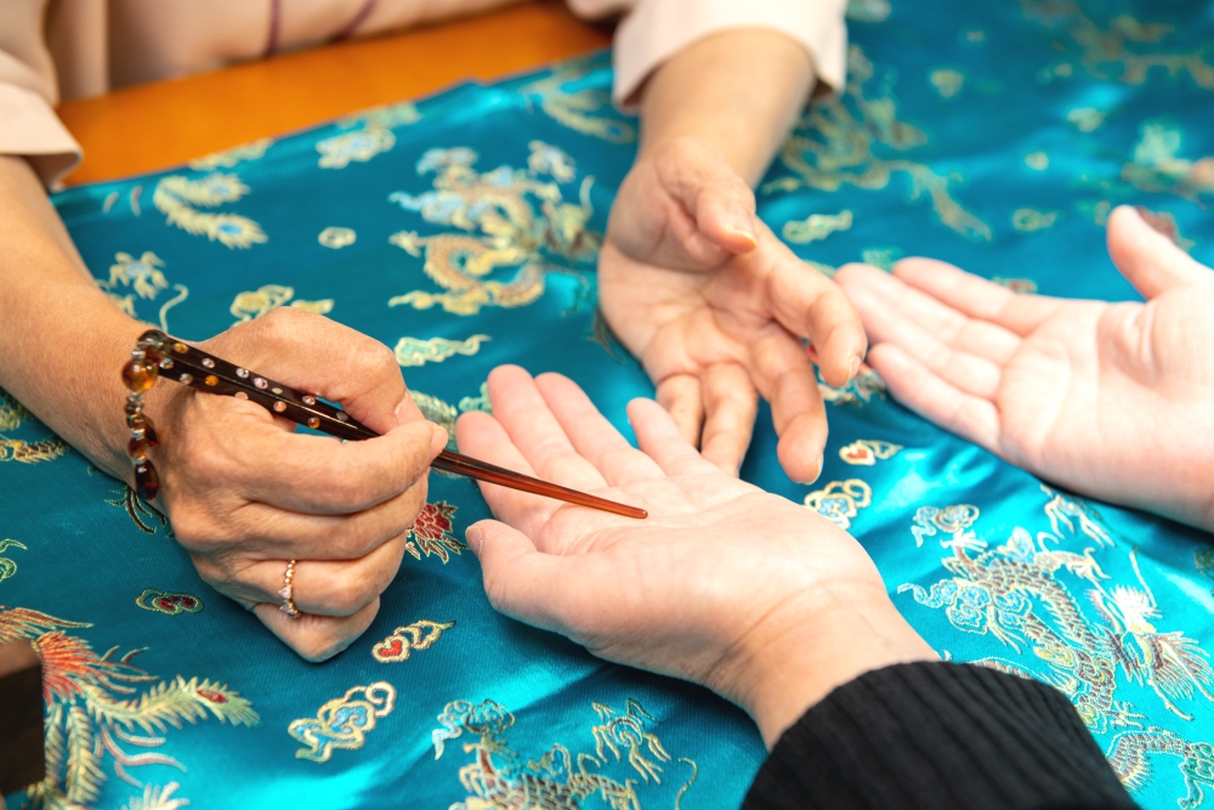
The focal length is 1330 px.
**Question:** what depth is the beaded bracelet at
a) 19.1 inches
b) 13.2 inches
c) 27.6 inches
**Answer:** a

